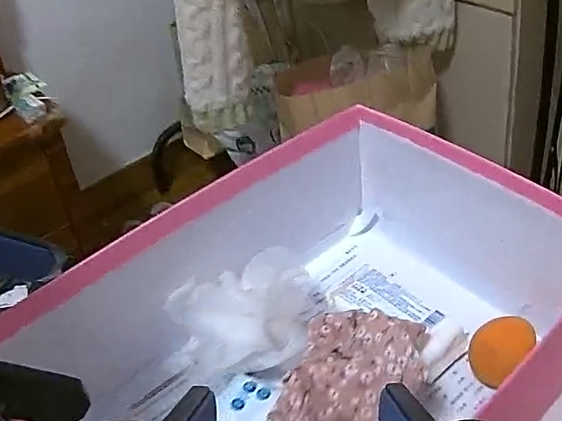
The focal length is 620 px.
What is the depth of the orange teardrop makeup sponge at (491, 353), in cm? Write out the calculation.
Actual size ≈ 4.4 cm
Edges: (473, 374), (523, 319)
Apparent size = sqrt((523 - 473)^2 + (374 - 319)^2) = 74 px
Depth = focal length * actual size / apparent size = 620 * 4.4 / 74 = 36.9 cm
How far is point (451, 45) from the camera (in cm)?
121.5
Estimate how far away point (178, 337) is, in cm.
38.4
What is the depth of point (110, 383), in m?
0.360
